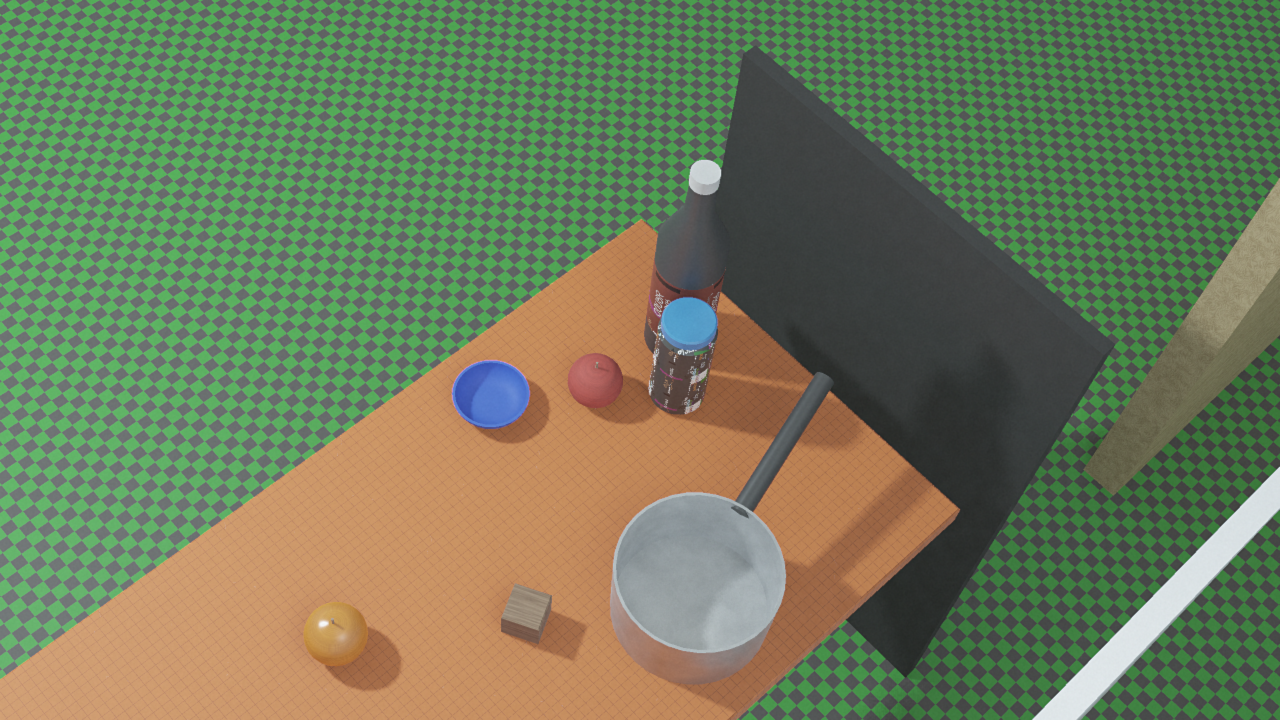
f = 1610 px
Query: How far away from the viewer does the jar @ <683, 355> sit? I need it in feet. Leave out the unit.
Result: 5.4
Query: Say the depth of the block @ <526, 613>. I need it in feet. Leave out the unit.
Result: 5.2
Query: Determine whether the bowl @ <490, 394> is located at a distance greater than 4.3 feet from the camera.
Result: Yes.
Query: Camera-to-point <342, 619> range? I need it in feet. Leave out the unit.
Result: 5.1
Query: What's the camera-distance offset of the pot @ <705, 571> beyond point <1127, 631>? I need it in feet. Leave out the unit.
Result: 1.8
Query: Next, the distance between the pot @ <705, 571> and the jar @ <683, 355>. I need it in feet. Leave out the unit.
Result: 0.7
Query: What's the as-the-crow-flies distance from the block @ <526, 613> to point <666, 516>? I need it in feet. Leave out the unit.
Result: 0.6
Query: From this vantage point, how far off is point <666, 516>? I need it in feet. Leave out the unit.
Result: 5.4
